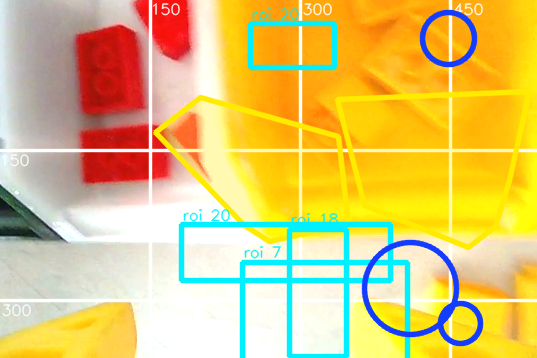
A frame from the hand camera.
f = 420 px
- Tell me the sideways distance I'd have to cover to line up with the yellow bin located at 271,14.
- 1.7 centimeters to the right
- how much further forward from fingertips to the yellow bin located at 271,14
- 15.9 centimeters
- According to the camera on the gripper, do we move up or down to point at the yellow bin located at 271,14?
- up
